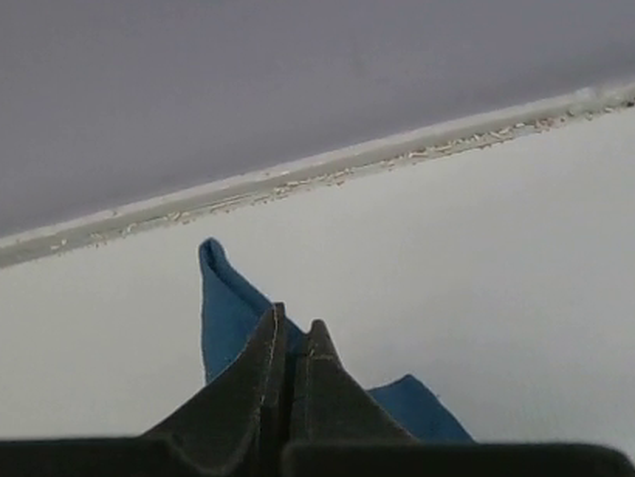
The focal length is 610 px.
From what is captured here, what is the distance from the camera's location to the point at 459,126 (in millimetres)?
322

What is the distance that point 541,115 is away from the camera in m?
0.312

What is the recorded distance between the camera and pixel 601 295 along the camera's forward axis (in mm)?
268

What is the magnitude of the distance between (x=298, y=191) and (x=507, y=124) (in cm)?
11.6

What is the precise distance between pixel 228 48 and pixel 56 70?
0.240ft

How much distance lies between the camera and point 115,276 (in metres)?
0.342

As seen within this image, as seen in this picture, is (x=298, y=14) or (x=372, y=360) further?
(x=372, y=360)

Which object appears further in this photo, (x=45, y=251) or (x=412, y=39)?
(x=45, y=251)

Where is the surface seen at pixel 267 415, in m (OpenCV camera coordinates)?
(-0.007, 0.026, 0.086)

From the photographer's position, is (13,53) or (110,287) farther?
(110,287)

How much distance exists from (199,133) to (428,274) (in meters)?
0.135

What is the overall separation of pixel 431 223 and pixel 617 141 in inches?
3.88

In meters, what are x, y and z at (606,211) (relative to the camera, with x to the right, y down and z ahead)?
(0.136, -0.013, 0.282)

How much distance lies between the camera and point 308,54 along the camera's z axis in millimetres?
269

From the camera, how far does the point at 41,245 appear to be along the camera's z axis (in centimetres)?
36.9

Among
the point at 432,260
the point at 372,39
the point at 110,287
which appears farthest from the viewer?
the point at 110,287

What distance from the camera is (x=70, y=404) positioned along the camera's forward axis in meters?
0.318

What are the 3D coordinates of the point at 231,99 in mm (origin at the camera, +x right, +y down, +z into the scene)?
(-41, -66, 291)

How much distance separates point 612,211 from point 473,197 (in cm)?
6.5

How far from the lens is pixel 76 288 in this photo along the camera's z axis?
13.61 inches

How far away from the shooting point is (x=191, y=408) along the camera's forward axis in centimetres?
9.0

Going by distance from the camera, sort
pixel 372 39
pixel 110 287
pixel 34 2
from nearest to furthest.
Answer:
pixel 34 2 < pixel 372 39 < pixel 110 287
